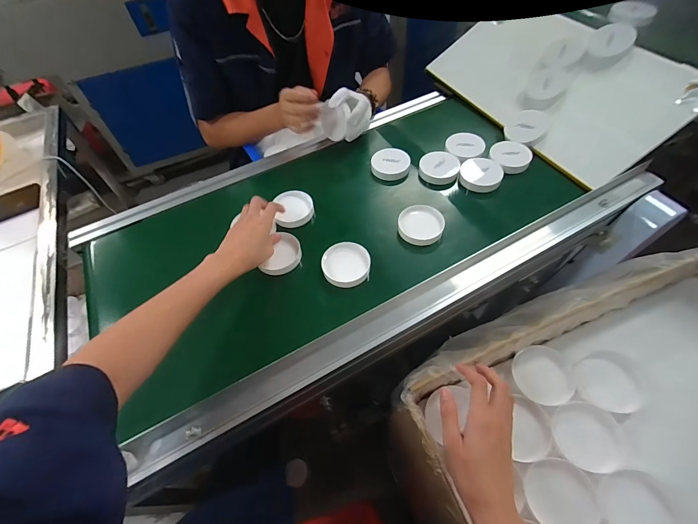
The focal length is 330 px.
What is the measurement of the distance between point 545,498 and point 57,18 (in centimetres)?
196.0

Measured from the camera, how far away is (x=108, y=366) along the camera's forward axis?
1.103 feet

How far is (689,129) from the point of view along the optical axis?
124.8 cm

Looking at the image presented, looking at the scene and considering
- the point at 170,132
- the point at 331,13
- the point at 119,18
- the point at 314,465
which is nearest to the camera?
the point at 331,13

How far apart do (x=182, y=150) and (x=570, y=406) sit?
1814mm

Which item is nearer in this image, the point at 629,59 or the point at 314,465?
the point at 629,59

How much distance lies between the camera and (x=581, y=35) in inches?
26.47

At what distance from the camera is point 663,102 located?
1.927 ft

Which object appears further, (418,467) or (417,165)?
(417,165)

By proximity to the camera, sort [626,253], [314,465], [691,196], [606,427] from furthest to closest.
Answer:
[691,196] → [314,465] → [626,253] → [606,427]

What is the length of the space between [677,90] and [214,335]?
89.2cm

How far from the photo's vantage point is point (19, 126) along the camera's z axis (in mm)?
1023

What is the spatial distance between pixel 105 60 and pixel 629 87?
1772 mm

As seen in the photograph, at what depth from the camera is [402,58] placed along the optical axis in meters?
1.174

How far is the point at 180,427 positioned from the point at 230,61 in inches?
29.22

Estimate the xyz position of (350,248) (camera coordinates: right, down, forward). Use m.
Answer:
(0.003, -0.022, 0.545)

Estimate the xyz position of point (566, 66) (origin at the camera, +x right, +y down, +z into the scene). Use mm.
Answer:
(445, -400, 679)

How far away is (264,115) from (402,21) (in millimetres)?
665

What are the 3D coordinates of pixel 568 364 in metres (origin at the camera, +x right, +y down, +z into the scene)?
(0.302, 0.142, 0.456)

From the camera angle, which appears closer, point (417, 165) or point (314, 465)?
point (417, 165)

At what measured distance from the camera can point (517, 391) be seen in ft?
1.476

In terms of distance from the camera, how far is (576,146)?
0.637m

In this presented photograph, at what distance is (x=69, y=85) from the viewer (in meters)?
1.355
